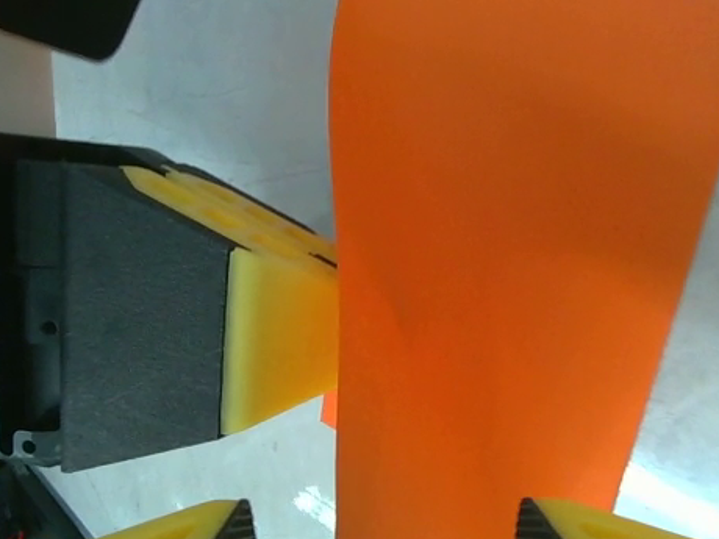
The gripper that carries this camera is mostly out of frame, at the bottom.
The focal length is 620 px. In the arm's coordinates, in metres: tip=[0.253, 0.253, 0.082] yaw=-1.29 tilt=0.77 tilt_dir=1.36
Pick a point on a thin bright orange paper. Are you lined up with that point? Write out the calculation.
Thin bright orange paper: pixel (541, 77)
Where the gripper would land if lowered vertically: (580, 413)
Error right in the picture ≈ -0.011 m
Error up in the picture ≈ 0.080 m
Picture right, in the arm's axes = (cos(yaw), sin(yaw)) = (cos(-1.29), sin(-1.29)) = (0.277, -0.961)
Picture up, in the arm's axes = (-sin(yaw), cos(yaw)) = (0.961, 0.277)
Move = error right × picture right + error up × picture up = -0.011 × (0.277, -0.961) + 0.080 × (0.961, 0.277) = (0.074, 0.033) m
New position = tip + move = (0.253, 0.253) + (0.074, 0.033) = (0.327, 0.286) m
Distance to move = √(0.074² + 0.033²) = 0.081 m
Lined up (within 0.02 m)? 0.081 ≥ 0.02, so no
